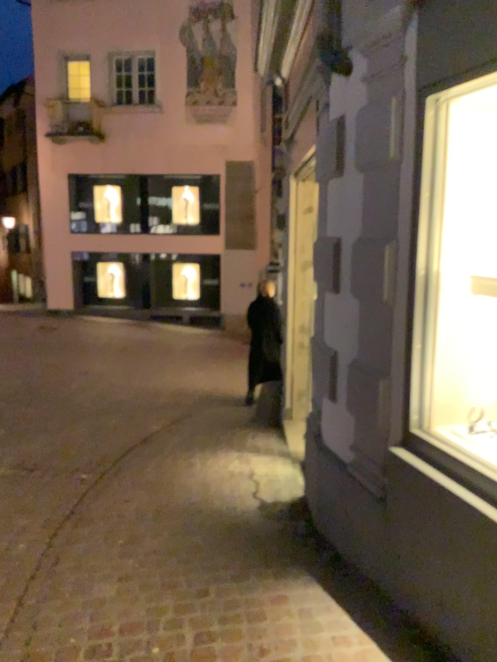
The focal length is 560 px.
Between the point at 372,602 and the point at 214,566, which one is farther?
the point at 214,566

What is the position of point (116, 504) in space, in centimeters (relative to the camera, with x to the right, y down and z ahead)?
(-80, 110, 339)

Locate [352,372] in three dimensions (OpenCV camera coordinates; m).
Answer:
(0.49, 0.23, 2.59)

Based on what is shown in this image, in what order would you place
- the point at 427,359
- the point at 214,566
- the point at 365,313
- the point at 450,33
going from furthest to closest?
the point at 214,566 > the point at 365,313 > the point at 427,359 > the point at 450,33

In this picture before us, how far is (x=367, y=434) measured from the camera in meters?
2.42

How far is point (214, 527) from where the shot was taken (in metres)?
3.04

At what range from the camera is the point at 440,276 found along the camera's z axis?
2205 mm

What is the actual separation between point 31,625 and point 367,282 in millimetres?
1931

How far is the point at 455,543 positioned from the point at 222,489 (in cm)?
209

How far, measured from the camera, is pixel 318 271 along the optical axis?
2799mm

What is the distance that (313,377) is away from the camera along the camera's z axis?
288 centimetres

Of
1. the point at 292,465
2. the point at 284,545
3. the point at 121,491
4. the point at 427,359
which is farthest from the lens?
the point at 292,465

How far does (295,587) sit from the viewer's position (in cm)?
238

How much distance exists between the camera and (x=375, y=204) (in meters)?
2.27

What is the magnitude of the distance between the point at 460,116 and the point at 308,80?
5.31 ft

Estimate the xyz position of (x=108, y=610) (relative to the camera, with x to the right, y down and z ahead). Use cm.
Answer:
(-56, 116, 225)

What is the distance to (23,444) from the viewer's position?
179 inches

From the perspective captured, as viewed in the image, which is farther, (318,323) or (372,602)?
(318,323)

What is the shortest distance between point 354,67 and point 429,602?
216 cm

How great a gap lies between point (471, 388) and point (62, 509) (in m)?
2.42

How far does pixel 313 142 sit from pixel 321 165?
1.11 metres

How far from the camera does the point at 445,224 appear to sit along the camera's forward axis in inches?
85.5

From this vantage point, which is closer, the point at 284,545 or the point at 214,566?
the point at 214,566
